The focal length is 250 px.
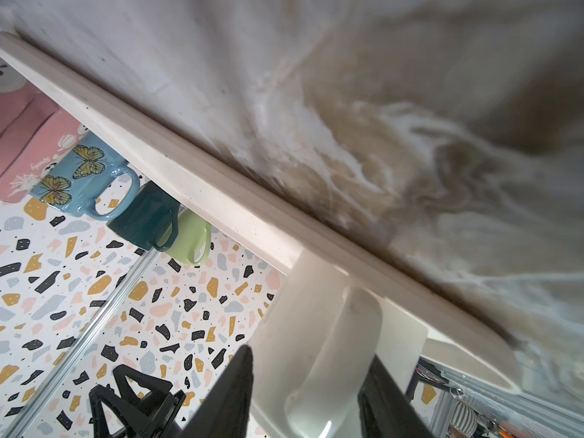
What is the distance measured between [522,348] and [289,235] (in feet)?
0.349

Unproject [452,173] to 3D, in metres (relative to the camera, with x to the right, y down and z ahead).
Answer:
(0.032, -0.009, 0.048)

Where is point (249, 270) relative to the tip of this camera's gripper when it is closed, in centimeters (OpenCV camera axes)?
(-14.8, 11.7, 77.1)

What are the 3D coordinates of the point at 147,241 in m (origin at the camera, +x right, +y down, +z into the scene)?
(-0.256, 0.037, 0.451)

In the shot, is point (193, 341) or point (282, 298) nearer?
point (282, 298)

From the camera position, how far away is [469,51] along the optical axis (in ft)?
0.100

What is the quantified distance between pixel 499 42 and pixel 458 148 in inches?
0.68

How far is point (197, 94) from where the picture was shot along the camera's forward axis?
8.7cm

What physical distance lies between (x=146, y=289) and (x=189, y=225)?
50.4 cm

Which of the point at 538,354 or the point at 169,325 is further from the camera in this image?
the point at 169,325

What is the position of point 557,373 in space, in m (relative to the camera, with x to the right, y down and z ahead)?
(0.112, 0.061, 0.098)

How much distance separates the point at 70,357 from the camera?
804 millimetres

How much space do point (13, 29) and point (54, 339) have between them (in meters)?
0.881

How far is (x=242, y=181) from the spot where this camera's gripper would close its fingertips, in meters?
0.076

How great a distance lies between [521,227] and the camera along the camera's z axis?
48 mm

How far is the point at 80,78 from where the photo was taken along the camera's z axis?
15.1 cm

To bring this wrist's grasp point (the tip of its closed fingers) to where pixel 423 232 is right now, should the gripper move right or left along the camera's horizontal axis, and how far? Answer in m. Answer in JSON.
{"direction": "right", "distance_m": 0.036}

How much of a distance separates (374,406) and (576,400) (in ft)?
0.411

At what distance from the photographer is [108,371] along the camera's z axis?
0.810 meters

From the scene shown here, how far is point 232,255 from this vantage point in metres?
0.886

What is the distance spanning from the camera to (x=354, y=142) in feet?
0.190

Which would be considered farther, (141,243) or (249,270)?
(249,270)

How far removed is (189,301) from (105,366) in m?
0.303

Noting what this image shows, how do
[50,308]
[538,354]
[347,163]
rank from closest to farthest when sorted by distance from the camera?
[347,163]
[538,354]
[50,308]

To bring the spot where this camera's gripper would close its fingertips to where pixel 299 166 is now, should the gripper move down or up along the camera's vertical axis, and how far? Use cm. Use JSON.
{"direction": "up", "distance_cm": 6.7}

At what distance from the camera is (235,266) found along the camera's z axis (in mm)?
874

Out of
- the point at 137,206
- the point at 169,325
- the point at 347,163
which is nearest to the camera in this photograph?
the point at 347,163
